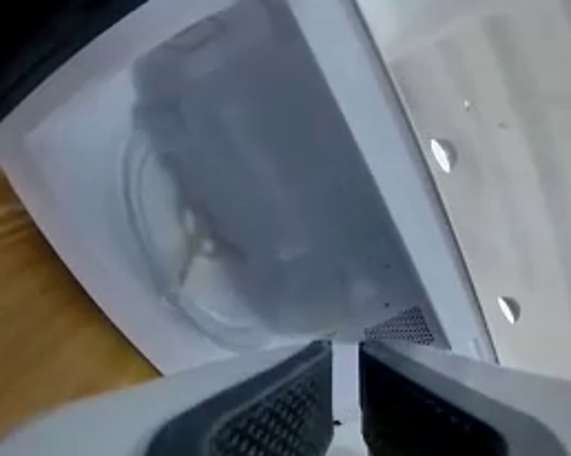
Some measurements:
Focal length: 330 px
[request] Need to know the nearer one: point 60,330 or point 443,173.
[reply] point 443,173
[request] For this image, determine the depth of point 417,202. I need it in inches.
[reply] about 7.8 inches
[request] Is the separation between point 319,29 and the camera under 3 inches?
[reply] no
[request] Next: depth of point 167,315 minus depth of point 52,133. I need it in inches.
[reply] about 2.6 inches
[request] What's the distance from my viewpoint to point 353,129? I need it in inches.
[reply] about 7.1 inches
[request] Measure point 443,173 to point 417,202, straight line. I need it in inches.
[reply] about 1.0 inches
